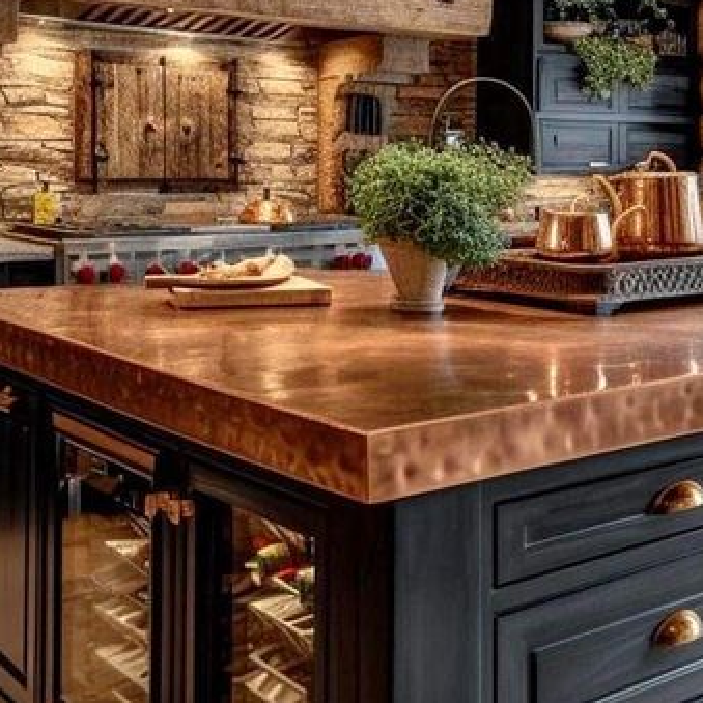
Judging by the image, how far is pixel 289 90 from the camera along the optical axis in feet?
18.0

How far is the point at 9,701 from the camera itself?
2479mm

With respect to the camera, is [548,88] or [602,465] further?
[548,88]

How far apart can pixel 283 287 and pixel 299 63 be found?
3226 mm

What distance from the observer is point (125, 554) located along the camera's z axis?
2079 mm

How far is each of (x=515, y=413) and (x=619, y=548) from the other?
318mm

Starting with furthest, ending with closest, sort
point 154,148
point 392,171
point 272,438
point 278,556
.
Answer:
1. point 154,148
2. point 392,171
3. point 278,556
4. point 272,438

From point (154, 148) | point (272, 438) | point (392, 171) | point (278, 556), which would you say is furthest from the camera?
point (154, 148)

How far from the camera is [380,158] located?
7.29ft

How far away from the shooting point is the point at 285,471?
144cm

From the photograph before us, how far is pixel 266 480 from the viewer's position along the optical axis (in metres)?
1.62

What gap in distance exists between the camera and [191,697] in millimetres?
1829

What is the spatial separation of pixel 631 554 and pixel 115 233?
3.21 metres

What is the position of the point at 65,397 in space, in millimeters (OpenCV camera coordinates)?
(-479, 71, 2172)

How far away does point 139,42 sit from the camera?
16.6ft

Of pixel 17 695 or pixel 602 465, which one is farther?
pixel 17 695

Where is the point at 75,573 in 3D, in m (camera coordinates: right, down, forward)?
(-0.46, 0.37, 2.21)

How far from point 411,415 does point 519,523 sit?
23cm

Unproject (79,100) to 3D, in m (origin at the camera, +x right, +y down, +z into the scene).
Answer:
(-1.08, -1.01, 4.96)

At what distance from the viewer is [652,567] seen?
167 centimetres

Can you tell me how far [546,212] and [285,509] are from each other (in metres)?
1.16

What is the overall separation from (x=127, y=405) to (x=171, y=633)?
0.35m

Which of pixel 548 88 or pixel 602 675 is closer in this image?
pixel 602 675
